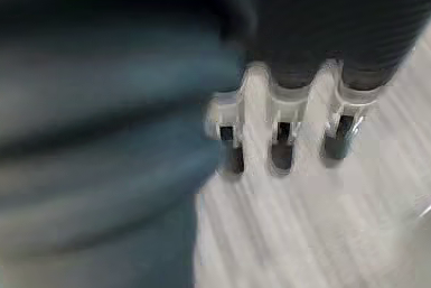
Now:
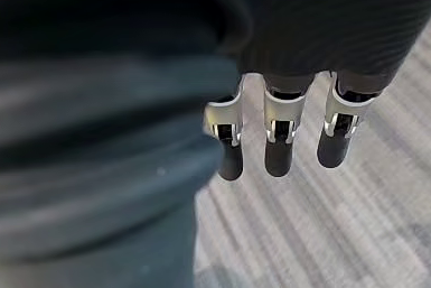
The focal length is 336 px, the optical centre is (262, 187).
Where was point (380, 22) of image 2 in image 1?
on the gripper
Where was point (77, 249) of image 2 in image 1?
on the gripper
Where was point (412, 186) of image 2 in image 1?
[318, 185]
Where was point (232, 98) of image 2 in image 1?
on the gripper
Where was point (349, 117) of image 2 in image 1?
on the gripper
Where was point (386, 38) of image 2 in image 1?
on the gripper
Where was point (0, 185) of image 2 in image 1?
on the gripper
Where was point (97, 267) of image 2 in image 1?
on the gripper
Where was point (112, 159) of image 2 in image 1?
on the gripper
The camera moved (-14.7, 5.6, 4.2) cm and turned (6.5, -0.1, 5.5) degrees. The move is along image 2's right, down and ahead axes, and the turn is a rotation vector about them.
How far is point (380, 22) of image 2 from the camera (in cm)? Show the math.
Match in image 1: it moves with the camera, so can't triangulate
Depth by eye ≈ 6.7 cm
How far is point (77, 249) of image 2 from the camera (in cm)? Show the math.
Match in image 1: it moves with the camera, so can't triangulate
Depth by eye ≈ 5.1 cm
